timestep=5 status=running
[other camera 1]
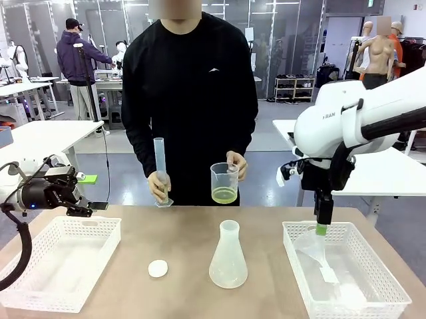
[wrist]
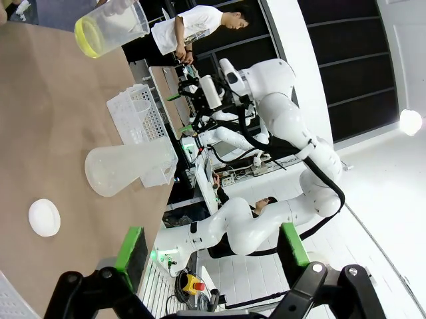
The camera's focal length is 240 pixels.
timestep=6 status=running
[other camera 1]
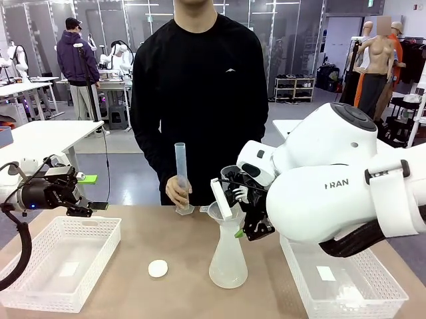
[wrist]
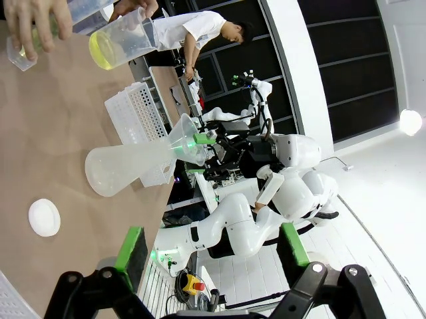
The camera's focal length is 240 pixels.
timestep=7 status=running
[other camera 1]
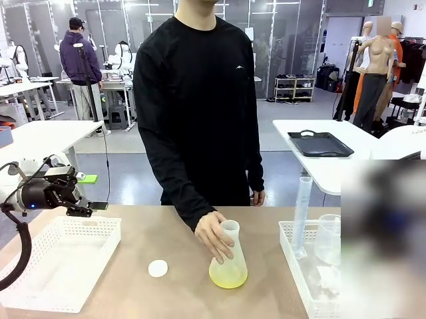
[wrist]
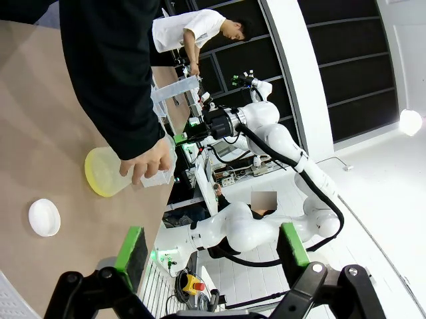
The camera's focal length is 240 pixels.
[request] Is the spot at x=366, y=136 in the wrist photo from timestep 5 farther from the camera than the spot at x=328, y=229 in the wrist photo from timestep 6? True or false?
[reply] true
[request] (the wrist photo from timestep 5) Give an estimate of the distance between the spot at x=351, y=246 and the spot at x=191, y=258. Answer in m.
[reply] 2.51 meters
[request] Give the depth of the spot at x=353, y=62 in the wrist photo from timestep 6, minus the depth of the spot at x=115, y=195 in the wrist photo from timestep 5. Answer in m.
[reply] 3.60 meters
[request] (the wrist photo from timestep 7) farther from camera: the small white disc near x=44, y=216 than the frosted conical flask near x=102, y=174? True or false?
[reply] false
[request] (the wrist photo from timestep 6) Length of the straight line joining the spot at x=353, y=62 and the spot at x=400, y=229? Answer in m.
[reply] 3.48 meters
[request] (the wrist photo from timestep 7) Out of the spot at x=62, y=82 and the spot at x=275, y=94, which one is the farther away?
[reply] the spot at x=275, y=94
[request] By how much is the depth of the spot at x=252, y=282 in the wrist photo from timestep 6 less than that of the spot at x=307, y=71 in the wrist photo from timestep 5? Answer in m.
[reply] 1.35 meters
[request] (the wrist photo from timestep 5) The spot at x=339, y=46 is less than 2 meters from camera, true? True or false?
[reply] false
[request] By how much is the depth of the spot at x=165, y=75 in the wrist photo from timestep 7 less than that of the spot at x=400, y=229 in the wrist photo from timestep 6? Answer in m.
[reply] 0.38 meters
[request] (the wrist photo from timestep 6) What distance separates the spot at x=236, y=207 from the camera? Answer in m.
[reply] 0.86 meters
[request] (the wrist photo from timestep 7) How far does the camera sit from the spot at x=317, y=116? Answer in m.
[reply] 4.47 meters
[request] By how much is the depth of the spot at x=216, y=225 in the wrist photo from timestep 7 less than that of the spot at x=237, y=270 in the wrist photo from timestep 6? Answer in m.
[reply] 2.16 meters
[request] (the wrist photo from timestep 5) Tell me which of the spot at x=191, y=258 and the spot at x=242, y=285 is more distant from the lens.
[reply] the spot at x=242, y=285
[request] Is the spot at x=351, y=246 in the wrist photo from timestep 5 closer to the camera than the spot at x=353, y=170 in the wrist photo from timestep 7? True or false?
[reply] true
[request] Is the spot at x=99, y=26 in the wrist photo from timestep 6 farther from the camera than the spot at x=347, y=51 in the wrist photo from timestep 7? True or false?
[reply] false
